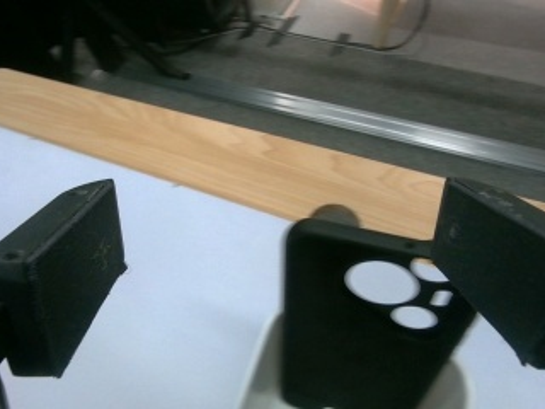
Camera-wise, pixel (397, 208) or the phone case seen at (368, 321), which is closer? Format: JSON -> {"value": "phone case seen at (368, 321)"}
